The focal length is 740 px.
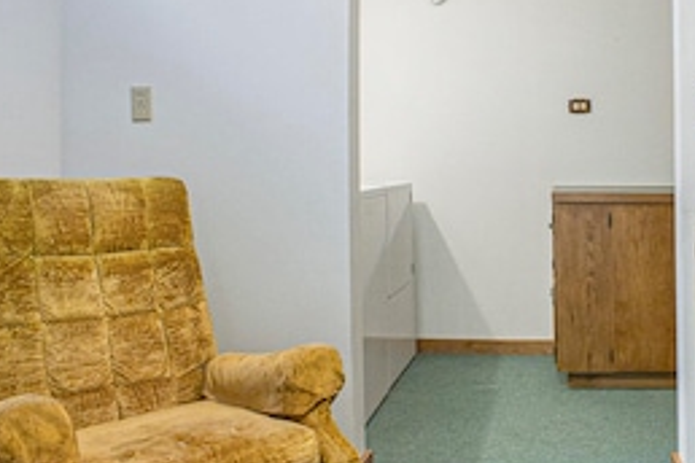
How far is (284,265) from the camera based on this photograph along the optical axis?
2.61m

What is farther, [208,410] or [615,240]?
[615,240]

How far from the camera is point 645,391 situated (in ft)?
10.8

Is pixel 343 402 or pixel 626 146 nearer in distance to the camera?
pixel 343 402

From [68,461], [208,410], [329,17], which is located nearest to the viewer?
[68,461]

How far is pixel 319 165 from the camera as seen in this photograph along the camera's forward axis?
101 inches

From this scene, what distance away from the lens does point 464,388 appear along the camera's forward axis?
356 cm

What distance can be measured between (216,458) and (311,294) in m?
0.91

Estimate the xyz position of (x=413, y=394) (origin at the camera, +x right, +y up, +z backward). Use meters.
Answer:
(0.34, -0.75, -3.52)

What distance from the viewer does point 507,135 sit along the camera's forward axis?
162 inches

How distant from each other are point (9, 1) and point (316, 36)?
0.93 metres

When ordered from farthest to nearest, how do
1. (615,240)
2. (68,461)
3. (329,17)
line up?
(615,240), (329,17), (68,461)

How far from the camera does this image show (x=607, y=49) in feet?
12.9

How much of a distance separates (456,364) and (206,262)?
5.92 feet

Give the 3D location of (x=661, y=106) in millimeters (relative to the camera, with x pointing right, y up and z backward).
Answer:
(1791, 711, -3883)

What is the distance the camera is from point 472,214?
4.20m

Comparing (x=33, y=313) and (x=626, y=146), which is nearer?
(x=33, y=313)

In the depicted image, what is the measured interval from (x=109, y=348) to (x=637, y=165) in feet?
9.73

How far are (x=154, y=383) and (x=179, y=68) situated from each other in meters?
1.07

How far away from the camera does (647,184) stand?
3.94 m

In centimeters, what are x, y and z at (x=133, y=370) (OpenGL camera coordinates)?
(-53, -35, -216)

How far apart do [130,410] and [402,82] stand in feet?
8.65

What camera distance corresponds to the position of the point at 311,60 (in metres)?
2.52
